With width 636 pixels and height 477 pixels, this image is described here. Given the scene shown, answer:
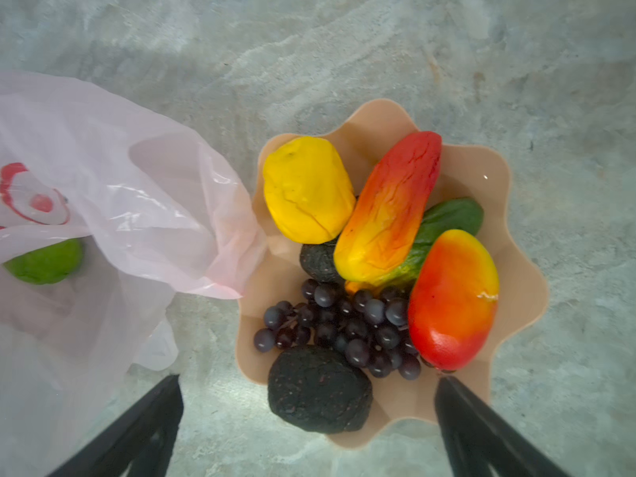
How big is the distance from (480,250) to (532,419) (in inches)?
7.73

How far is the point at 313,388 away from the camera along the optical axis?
0.19 m

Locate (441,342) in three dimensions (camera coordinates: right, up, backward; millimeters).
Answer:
(75, -59, -164)

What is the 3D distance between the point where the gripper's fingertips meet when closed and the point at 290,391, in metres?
0.11

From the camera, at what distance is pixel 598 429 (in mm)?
247

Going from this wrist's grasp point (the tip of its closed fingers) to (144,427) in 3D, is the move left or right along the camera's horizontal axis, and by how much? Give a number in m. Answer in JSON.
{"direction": "left", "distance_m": 0.046}

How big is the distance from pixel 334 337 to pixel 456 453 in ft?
0.47

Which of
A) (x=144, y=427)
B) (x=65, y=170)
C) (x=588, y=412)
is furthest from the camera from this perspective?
(x=588, y=412)

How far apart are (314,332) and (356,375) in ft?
0.16

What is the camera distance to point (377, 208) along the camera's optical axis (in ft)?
0.62

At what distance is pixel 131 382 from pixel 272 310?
0.22 m

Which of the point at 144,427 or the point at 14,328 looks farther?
the point at 14,328

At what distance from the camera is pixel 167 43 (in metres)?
0.33

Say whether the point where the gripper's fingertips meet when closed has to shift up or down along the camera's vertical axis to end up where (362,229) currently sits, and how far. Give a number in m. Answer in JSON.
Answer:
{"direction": "up", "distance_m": 0.057}

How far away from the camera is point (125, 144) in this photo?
18.9 cm

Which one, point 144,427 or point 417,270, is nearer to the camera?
point 144,427

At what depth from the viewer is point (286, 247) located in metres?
0.27

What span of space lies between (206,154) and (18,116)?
0.13 meters

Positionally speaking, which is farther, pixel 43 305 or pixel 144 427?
pixel 43 305

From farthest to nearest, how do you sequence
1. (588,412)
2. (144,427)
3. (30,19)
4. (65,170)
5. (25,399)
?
1. (30,19)
2. (25,399)
3. (588,412)
4. (65,170)
5. (144,427)

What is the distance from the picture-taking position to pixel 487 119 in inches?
10.71

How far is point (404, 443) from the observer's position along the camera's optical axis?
26.6 cm

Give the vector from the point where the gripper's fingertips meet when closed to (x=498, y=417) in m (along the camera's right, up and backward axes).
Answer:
(0.050, 0.006, 0.022)

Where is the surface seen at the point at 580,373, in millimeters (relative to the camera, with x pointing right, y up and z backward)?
(239, -115, -248)

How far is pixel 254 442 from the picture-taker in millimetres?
286

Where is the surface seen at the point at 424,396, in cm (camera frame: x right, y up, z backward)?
(8.7, -12.0, -21.9)

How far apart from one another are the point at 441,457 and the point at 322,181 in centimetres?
27.2
